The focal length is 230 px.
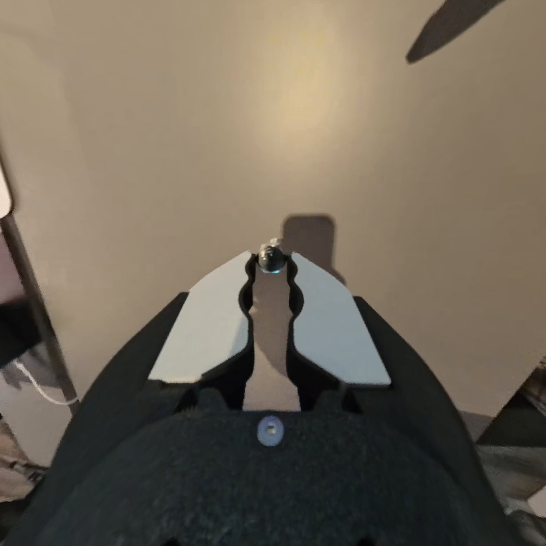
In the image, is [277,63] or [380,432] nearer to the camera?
[380,432]

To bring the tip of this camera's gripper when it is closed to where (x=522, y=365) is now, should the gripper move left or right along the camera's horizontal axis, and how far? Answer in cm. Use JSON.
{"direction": "right", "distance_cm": 26.8}

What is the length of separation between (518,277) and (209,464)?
0.291 m

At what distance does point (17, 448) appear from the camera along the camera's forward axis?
215.5cm

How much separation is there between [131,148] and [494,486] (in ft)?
8.258

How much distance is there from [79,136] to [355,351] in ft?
0.933

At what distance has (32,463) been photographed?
2.244 meters

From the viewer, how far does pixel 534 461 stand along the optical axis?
1.291 metres

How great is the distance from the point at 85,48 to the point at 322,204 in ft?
0.739

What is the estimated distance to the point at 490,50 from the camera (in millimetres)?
153

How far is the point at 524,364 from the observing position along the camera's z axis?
0.802ft

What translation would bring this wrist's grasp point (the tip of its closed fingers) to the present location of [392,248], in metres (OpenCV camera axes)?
(0.112, -0.013, 0.069)

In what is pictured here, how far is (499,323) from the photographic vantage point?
0.754ft

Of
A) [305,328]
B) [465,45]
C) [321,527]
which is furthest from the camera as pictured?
[465,45]

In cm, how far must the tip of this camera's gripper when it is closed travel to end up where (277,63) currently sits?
14.8

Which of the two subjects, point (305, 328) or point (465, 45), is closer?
point (305, 328)

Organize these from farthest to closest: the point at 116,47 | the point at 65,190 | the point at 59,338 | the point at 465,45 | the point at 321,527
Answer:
the point at 59,338
the point at 65,190
the point at 116,47
the point at 465,45
the point at 321,527

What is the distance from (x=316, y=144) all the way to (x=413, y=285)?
6.29 inches

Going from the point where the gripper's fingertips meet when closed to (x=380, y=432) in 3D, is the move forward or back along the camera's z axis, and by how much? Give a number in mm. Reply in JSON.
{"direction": "back", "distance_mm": 94}

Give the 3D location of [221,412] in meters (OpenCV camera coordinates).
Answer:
(-0.012, 0.032, 0.053)

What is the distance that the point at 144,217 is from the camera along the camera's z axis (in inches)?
9.13

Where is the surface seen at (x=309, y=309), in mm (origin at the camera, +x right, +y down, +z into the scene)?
(14, 14, 87)

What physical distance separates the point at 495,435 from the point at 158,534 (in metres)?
0.526

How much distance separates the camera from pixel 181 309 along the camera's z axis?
8.6 cm

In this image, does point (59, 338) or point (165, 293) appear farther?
point (59, 338)

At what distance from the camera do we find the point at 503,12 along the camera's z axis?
0.476 feet

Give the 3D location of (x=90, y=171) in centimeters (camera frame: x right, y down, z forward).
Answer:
(-17.4, -9.7, 21.9)
